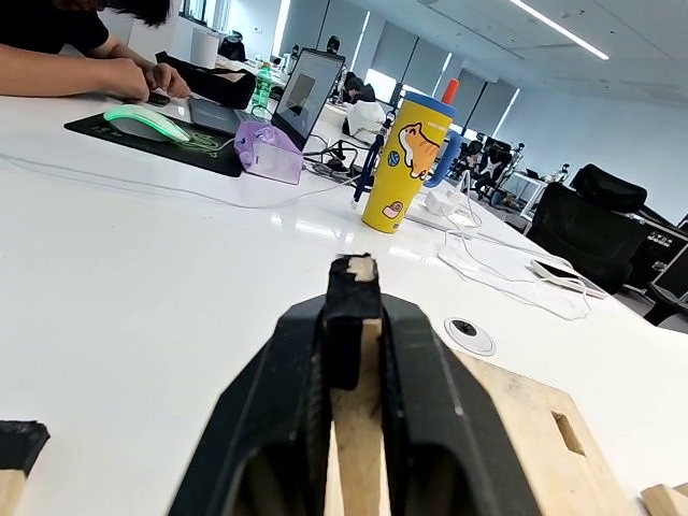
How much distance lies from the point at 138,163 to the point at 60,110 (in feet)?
0.714

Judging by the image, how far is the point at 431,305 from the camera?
0.385 m

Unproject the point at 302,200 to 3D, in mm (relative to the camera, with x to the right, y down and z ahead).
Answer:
(-81, -135, 546)

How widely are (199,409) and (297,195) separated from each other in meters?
0.437

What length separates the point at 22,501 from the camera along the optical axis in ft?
0.401

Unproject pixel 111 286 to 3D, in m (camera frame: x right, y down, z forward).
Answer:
(-0.172, 0.004, 0.235)

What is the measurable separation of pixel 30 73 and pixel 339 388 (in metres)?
0.734

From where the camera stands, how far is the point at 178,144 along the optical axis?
1.829ft

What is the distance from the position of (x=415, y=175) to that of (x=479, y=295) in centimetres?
21.1

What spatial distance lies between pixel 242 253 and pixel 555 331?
0.417m

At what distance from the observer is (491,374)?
0.263m

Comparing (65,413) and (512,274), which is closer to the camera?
(65,413)

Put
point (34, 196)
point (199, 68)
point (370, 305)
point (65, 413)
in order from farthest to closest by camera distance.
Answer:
point (199, 68)
point (34, 196)
point (65, 413)
point (370, 305)

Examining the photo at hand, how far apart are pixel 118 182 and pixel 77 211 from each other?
90mm

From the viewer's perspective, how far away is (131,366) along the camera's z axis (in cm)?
18.9

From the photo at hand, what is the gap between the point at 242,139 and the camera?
59.9cm

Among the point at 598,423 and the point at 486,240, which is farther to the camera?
the point at 486,240

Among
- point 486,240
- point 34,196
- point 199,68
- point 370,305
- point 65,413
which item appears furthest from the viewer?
point 199,68

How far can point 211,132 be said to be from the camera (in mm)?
690

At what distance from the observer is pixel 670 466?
0.919 ft

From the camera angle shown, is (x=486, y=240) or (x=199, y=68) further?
(x=199, y=68)

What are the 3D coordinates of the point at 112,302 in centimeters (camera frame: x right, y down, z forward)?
(-16.3, 1.5, 22.3)

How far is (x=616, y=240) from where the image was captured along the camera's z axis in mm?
1433
